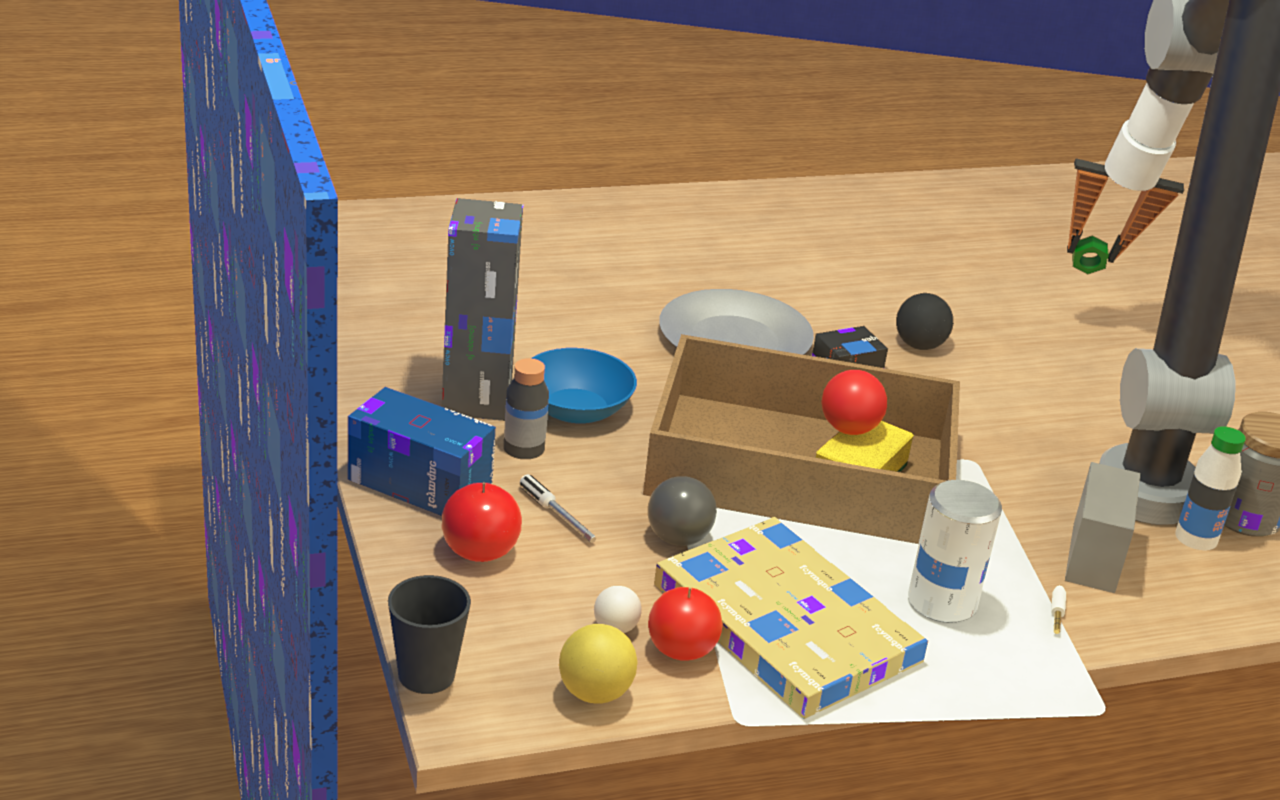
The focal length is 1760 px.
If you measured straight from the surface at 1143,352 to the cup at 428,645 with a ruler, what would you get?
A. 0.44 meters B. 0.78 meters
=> B. 0.78 meters
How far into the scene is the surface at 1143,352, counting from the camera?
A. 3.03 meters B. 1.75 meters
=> B. 1.75 meters
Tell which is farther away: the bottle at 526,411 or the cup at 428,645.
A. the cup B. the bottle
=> B. the bottle
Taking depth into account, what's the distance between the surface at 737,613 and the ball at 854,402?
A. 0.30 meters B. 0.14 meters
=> A. 0.30 meters
